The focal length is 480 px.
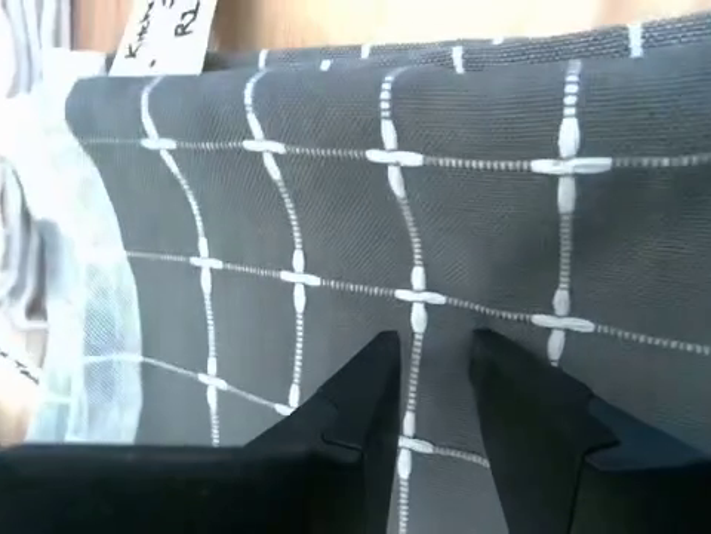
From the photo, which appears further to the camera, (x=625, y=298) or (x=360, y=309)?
(x=360, y=309)

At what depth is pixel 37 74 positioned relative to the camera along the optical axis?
17.0 centimetres

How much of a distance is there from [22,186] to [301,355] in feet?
0.392

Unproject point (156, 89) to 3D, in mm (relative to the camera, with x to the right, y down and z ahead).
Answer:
(-55, -49, 135)

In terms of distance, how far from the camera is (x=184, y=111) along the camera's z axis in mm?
131

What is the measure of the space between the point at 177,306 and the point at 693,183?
139mm

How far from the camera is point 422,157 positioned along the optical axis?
10.3cm

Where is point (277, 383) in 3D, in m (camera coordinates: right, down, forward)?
(-0.022, 0.033, 0.138)

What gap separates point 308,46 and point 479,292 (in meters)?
0.077

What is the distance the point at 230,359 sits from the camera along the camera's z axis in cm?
14.6

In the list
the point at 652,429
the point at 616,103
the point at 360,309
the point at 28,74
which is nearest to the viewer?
the point at 652,429

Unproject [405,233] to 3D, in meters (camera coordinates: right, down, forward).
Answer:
(0.012, -0.008, 0.111)

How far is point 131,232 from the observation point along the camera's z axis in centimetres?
15.8

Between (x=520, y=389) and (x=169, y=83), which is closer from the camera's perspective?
(x=520, y=389)

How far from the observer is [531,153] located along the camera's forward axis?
0.092 metres

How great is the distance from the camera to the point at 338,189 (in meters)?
0.115

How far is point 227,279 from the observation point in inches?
5.62

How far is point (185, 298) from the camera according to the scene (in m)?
0.152

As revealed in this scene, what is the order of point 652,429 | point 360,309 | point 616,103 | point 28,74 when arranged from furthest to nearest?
point 28,74, point 360,309, point 616,103, point 652,429

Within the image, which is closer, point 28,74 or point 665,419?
point 665,419

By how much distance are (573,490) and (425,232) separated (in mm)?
63

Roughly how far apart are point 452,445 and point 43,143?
165 millimetres

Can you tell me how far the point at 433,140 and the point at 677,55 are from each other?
0.151 feet
